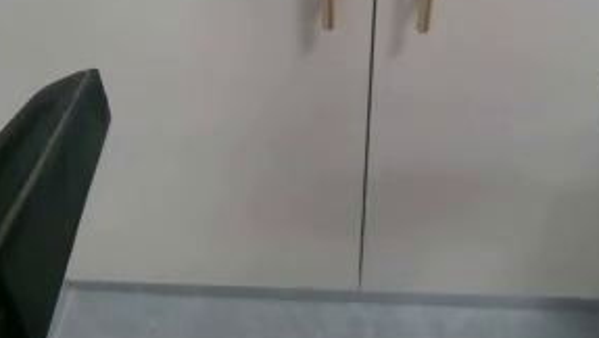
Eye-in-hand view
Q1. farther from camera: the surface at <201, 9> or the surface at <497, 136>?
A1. surface at <497, 136>

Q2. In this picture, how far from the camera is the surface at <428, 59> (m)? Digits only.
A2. 0.616

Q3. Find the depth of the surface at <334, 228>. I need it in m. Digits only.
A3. 0.818

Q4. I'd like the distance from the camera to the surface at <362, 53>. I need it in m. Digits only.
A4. 0.615

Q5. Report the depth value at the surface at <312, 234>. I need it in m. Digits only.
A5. 0.831

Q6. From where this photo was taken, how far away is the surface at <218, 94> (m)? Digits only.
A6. 0.668

